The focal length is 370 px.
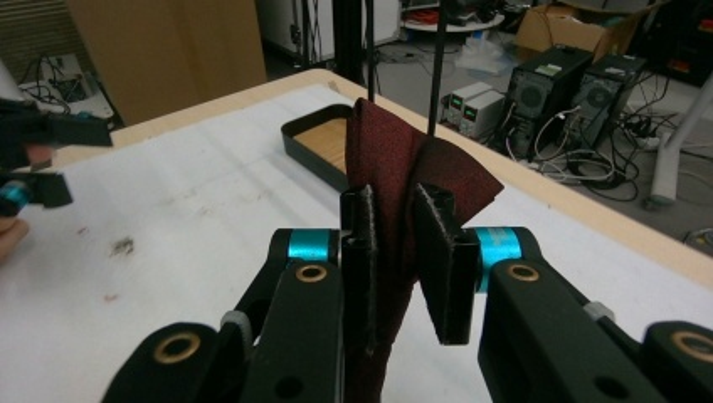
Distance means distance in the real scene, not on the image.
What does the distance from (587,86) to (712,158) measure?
67.8 centimetres

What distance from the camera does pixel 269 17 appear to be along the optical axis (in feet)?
7.206

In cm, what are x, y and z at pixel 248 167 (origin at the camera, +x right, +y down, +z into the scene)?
(-12.3, -3.9, 41.6)

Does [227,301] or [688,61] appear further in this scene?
[688,61]

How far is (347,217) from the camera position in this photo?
9.6 centimetres

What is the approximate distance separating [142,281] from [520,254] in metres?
0.306

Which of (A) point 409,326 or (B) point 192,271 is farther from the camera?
(B) point 192,271

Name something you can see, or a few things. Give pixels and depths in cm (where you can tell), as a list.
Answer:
- black tray (311, 145)
- cloth (396, 158): 12.0 cm

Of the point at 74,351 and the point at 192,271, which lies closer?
the point at 74,351

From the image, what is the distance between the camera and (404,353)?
0.815 feet

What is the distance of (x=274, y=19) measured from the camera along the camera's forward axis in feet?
7.115

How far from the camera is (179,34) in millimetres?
1618

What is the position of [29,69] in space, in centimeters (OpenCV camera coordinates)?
(-161.9, -65.2, 180.1)

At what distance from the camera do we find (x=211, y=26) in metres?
1.682

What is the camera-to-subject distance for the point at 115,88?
5.186 ft

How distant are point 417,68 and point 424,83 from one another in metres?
0.245

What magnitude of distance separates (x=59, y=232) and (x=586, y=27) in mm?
2487

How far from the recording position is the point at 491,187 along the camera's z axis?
0.426ft
